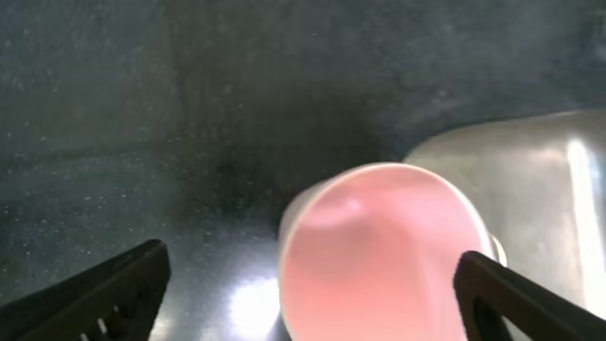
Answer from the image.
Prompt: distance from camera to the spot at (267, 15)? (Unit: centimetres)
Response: 17.9 cm

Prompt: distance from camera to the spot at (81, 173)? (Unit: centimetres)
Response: 15.4 cm

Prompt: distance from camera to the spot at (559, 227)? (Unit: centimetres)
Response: 22.7 cm

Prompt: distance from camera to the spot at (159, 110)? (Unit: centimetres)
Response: 16.4 cm

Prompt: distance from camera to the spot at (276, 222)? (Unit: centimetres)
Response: 17.6 cm

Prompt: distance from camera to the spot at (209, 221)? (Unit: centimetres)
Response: 16.8 cm

